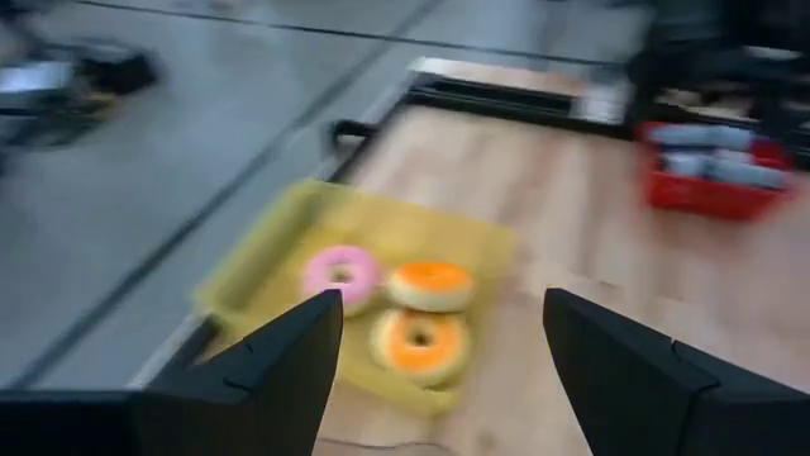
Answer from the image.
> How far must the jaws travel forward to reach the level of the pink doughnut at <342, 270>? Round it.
Only counting the approach direction, the pink doughnut at <342, 270> is forward of the fingertip plane by 12 inches.
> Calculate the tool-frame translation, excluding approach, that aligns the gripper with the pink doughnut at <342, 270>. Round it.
Aligning the claw with the pink doughnut at <342, 270> in the tool frame takes 3 inches left and 5 inches down.
